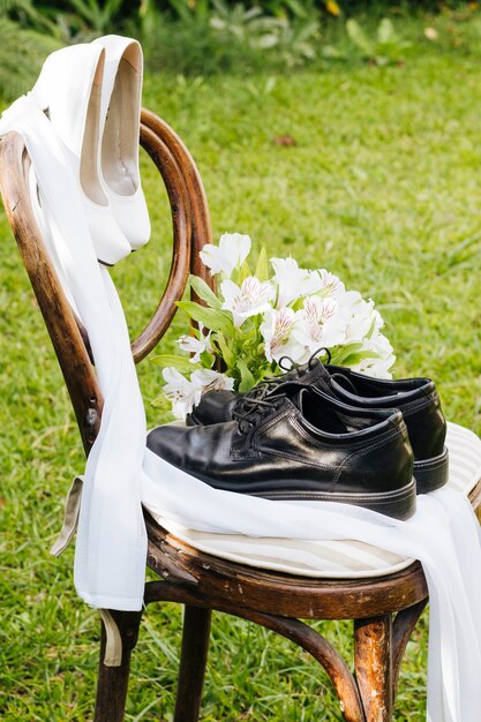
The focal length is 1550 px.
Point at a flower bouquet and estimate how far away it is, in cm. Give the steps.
Position in the image: (269, 325)
Edges: (156, 358), (377, 311)
Size in the image = √((377 - 156)² + (358 - 311)²) = 226 px
True size ≈ 24.6 cm
Depth = focal length × true size / size in the image = 1550 × 24.6 / 226 = 168.7 cm
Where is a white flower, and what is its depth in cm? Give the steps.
Position in the image: (192, 388)
Edges: (165, 395), (232, 378)
Size in the image = √((232 - 165)² + (395 - 378)²) = 69 px
True size ≈ 7.6 cm
Depth = focal length × true size / size in the image = 1550 × 7.6 / 69 = 170.7 cm
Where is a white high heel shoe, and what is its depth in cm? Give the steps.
Position in the image: (82, 136)
Edges: (64, 49), (110, 263)
Size in the image = √((110 - 64)² + (263 - 49)²) = 219 px
True size ≈ 24.0 cm
Depth = focal length × true size / size in the image = 1550 × 24.0 / 219 = 169.9 cm
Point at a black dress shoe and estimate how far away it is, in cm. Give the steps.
Position in the image: (299, 451)
Edges: (149, 437), (412, 463)
Size in the image = √((412 - 149)² + (463 - 437)²) = 264 px
True size ≈ 26.3 cm
Depth = focal length × true size / size in the image = 1550 × 26.3 / 264 = 154.4 cm
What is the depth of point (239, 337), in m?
1.690
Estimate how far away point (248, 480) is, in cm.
155.7
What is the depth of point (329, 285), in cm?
170.1
